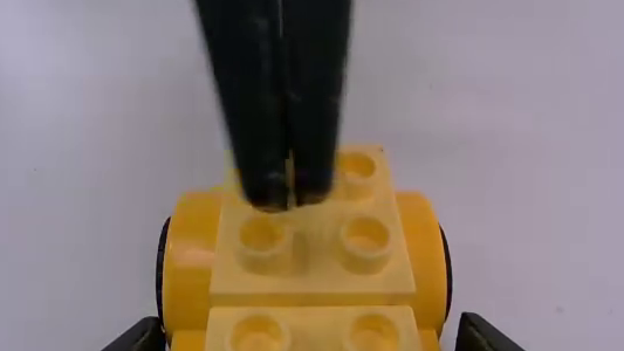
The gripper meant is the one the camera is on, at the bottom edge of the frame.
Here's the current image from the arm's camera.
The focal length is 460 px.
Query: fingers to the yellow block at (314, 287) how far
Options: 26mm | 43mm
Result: 26mm
